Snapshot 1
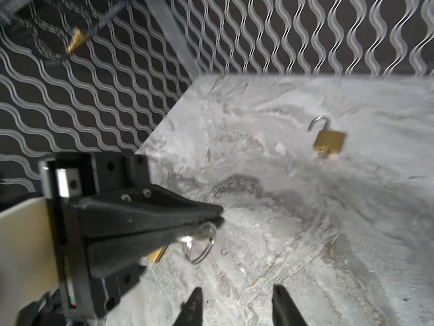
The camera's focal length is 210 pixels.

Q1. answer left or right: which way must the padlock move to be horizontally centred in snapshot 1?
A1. left

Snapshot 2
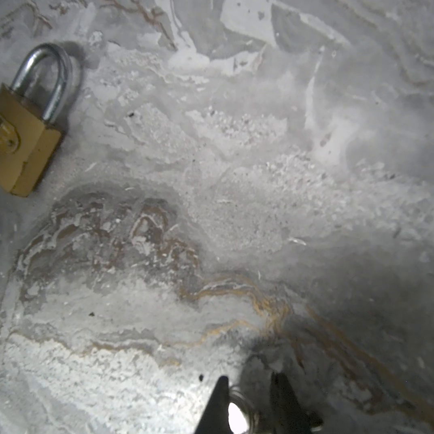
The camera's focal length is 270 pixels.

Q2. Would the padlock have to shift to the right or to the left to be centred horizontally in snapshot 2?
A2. right

